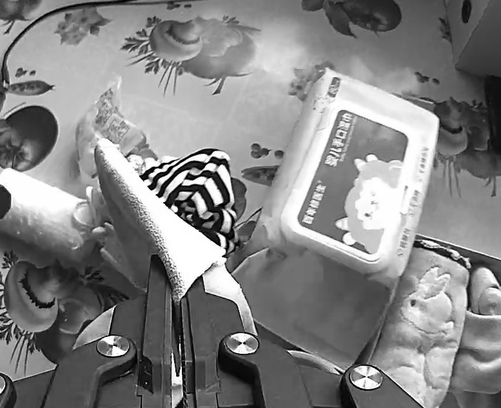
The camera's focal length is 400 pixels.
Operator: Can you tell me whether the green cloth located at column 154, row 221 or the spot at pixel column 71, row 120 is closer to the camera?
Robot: the green cloth located at column 154, row 221
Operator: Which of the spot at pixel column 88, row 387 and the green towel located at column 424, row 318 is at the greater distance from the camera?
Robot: the green towel located at column 424, row 318
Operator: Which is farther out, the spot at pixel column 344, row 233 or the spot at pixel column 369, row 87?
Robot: the spot at pixel column 369, row 87
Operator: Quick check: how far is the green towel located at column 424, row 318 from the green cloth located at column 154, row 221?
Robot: about 175 mm
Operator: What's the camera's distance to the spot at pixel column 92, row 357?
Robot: about 75 mm
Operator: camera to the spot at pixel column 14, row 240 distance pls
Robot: about 274 mm
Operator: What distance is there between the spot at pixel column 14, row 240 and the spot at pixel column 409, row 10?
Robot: about 430 mm
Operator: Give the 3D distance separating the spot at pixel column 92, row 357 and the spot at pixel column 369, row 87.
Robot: about 238 mm
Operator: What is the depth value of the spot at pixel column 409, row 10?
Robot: about 355 mm
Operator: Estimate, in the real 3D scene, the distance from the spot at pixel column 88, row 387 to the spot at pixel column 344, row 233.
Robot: about 163 mm
